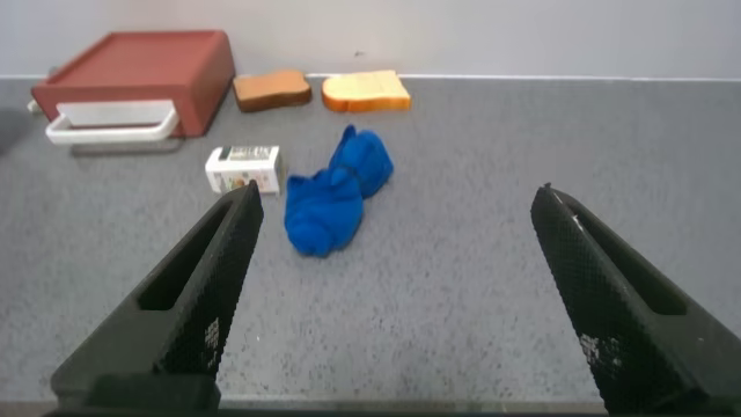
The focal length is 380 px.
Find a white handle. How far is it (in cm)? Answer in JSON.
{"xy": [98, 114], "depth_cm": 49.0}
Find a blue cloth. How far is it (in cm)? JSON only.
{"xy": [361, 161], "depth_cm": 40.0}
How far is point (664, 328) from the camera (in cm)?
7.0
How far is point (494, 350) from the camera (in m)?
0.300
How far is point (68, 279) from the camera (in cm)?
35.1
